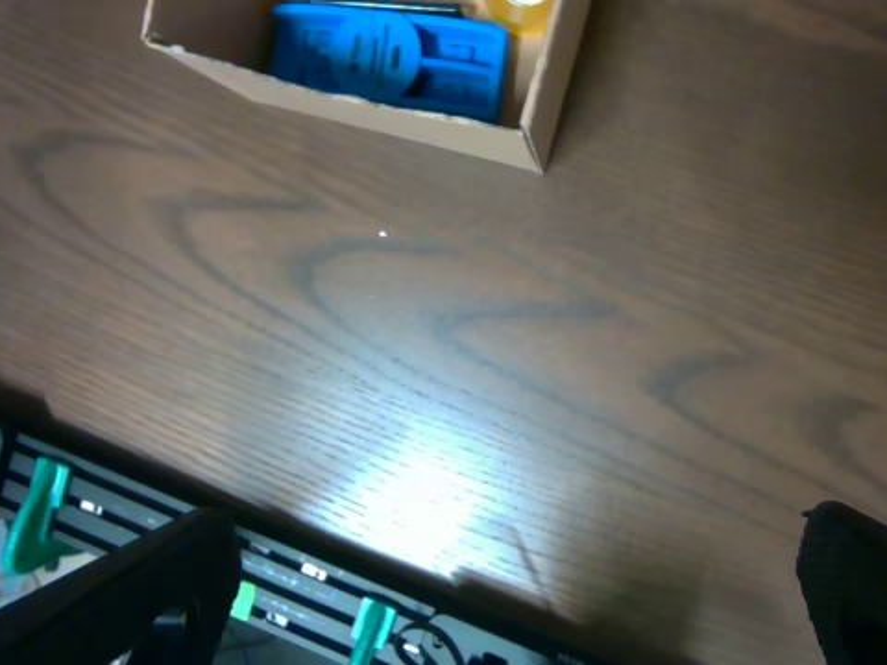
how to center the jaws on the box near (211,34)? left or right, up or down, how much
(Unit: m) Roughly is fine. Leave out the unit. Use signs: + is right and down.
-0.16, -0.08
Estimate how far from the lens the box near (211,34) is. (Unit: m) Roughly is fine. Leave out the unit.
0.32
